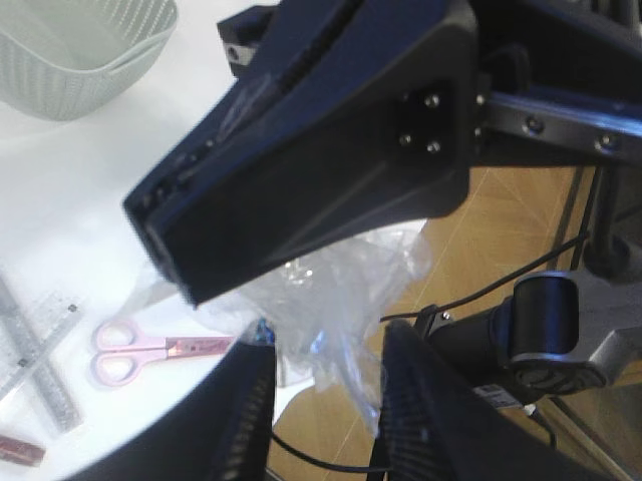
1. How far is it from the fingertips to the scissors (cm)?
The fingertips are 32.9 cm from the scissors.
